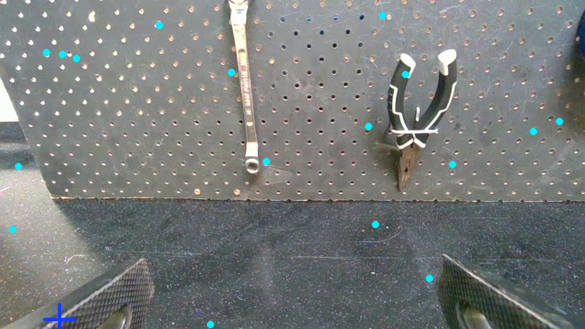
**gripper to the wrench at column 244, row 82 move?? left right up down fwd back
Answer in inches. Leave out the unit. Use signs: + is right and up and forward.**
(-2.4, 0.5, 9.6)

